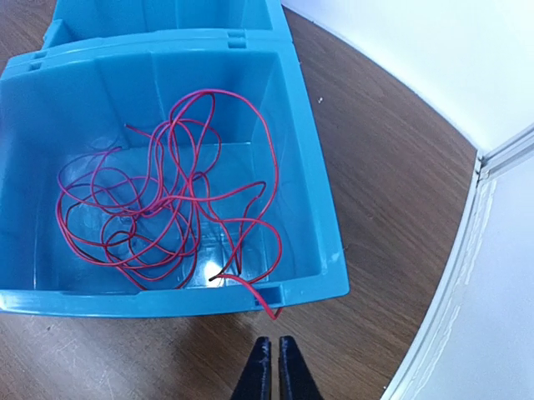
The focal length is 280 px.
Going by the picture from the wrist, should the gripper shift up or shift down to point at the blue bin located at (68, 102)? Up.
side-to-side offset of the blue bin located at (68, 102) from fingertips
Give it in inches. 5.7 inches to the left.
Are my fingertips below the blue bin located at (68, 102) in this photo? Yes.
